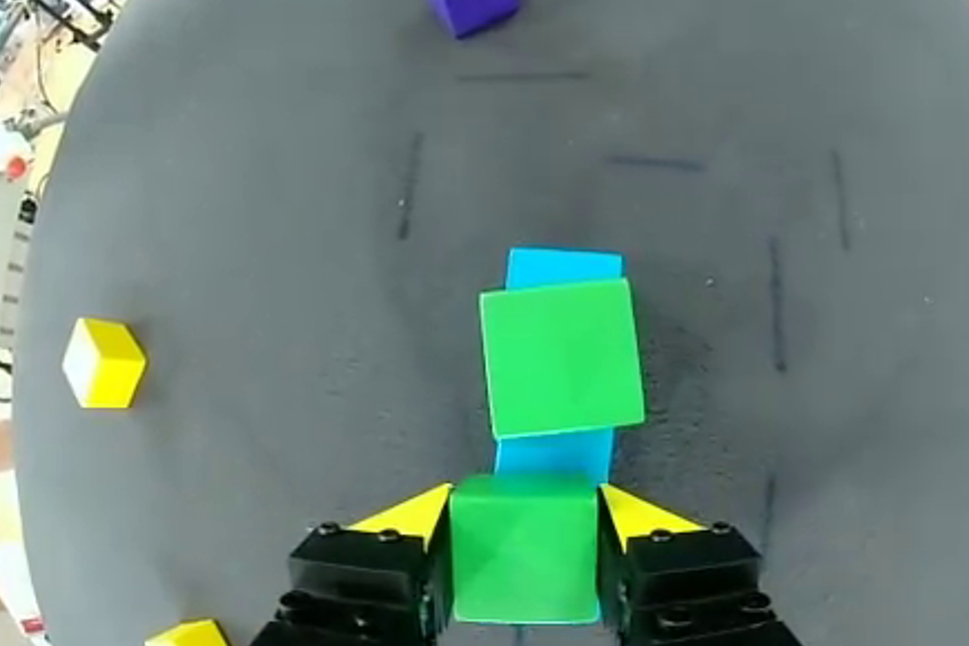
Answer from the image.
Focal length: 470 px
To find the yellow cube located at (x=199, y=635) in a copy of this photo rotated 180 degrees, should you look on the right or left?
Right
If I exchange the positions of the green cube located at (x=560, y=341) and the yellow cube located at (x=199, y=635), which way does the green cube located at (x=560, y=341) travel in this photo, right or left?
Left
